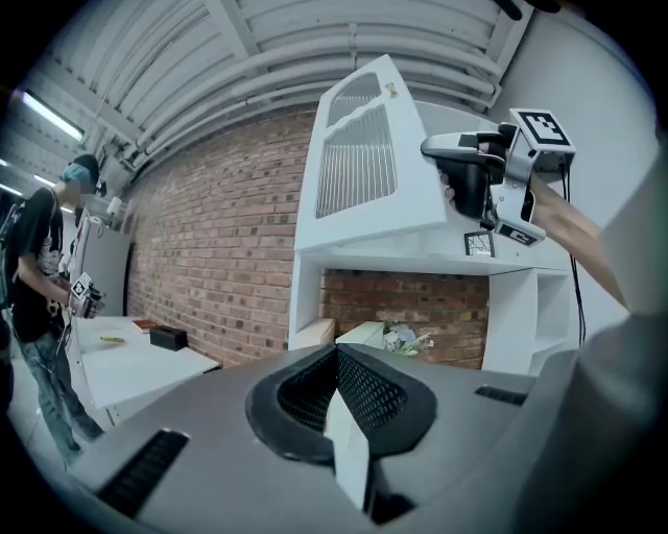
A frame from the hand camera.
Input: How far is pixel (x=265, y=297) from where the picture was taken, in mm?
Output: 682 millimetres
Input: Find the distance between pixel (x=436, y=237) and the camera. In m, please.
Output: 0.56 metres
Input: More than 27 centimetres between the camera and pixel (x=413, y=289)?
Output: yes
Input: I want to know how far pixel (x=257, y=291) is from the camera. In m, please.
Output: 0.69 metres
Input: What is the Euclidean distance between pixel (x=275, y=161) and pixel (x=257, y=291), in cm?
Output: 74 centimetres
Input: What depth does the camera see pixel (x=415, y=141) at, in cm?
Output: 18 centimetres
